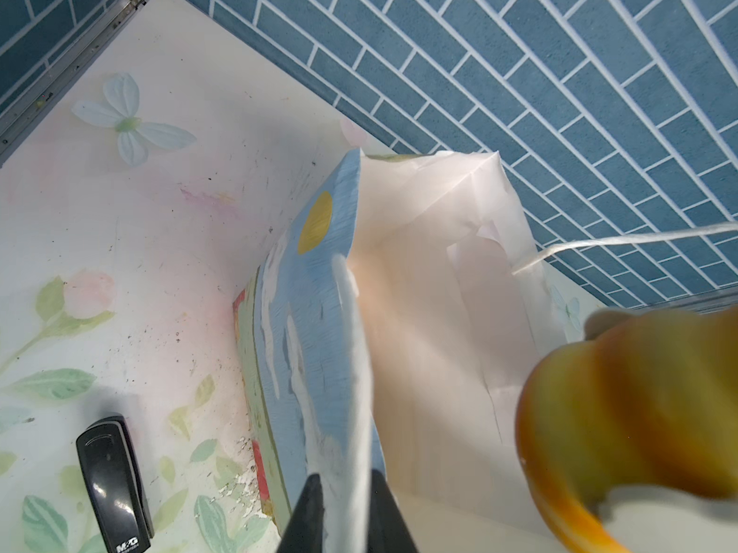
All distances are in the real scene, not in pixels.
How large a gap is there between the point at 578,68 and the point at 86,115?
2.017ft

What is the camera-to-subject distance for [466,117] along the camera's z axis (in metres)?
0.551

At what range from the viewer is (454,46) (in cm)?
47.9

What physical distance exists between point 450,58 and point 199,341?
19.30 inches

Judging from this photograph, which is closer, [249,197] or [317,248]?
[317,248]

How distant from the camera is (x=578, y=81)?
0.487 m

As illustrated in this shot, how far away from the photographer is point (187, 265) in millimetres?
338

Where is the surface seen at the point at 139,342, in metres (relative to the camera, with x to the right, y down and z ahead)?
(-0.227, 0.061, 0.290)

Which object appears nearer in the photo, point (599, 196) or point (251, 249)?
point (251, 249)

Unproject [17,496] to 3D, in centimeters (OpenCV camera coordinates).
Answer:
(-27.7, 16.1, 21.2)

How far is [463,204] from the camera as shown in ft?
0.633

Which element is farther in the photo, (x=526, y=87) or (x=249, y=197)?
(x=526, y=87)

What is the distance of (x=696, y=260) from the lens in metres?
0.718

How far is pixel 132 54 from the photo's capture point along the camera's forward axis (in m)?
0.394

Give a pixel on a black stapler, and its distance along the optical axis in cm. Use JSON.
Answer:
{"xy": [112, 483], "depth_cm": 21.9}

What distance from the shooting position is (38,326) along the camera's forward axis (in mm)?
255

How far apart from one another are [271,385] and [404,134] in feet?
1.712

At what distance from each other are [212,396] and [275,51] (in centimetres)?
48.6
